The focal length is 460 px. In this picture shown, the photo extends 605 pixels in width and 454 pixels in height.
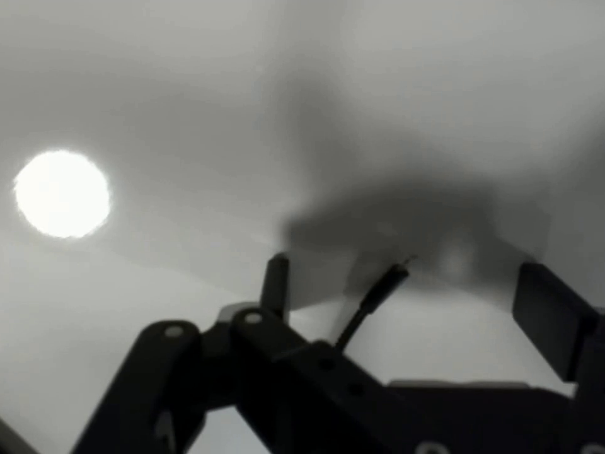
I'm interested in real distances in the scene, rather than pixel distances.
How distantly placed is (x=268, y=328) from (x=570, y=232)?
0.11 metres

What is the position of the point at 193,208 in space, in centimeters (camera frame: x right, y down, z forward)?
(-3.7, -0.6, 15.8)

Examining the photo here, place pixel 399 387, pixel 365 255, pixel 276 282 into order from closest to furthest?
pixel 399 387 → pixel 276 282 → pixel 365 255

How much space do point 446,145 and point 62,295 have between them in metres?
0.14

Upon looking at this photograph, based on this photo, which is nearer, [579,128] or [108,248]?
[579,128]

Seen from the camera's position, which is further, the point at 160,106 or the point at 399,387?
the point at 160,106

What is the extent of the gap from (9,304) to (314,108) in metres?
0.13

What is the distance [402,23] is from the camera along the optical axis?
0.14m

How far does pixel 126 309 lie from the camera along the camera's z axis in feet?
0.56

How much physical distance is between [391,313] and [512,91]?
0.277ft

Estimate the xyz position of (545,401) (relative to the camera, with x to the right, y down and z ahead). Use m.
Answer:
(0.048, 0.035, 0.089)

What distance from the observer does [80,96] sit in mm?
148

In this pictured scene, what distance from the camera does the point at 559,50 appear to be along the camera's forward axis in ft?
0.45

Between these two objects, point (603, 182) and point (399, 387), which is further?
point (603, 182)

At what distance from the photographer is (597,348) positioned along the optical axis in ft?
0.32

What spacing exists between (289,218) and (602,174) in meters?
0.10

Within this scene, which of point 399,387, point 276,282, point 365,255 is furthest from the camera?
point 365,255

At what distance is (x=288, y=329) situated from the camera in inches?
4.47

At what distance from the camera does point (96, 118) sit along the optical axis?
5.91 inches

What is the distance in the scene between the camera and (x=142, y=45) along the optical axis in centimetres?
14.3

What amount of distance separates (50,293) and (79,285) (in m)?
0.01

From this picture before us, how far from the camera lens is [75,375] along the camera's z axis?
182 mm

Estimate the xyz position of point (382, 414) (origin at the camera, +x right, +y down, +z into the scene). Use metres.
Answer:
(0.013, 0.031, 0.077)
